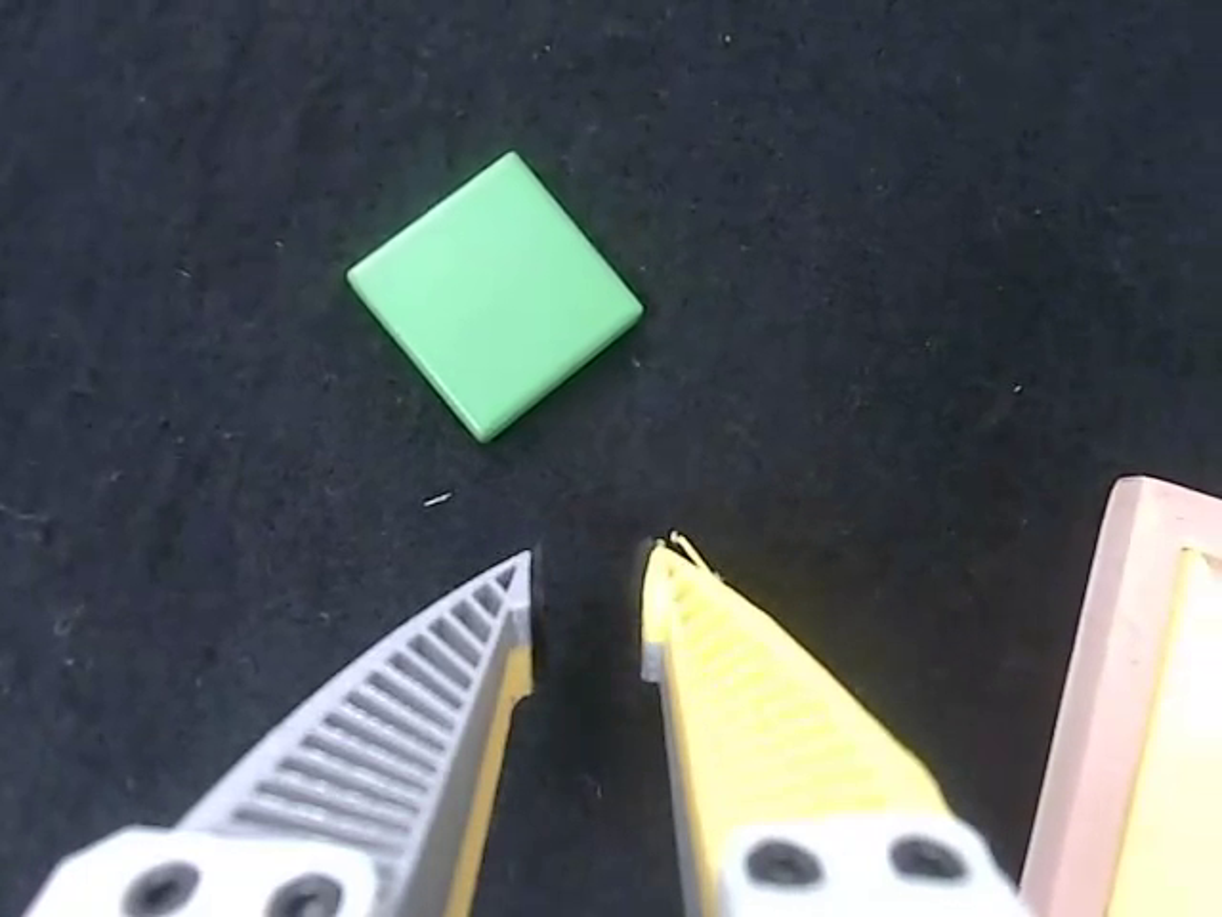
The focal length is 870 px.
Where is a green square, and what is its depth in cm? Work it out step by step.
Location: (499, 291)
Edge pixels: (428, 212), (565, 379)
Apparent size = sqrt((565 - 428)**2 + (379 - 212)**2) = 216 px
Real size ~ 3.5 cm
Depth = focal length * real size / apparent size = 870 * 3.5 / 216 = 14.1 cm
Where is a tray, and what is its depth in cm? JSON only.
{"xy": [1146, 709], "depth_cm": 14.9}
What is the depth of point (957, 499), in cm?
15.2
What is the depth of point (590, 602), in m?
0.145
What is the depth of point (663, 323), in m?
0.151
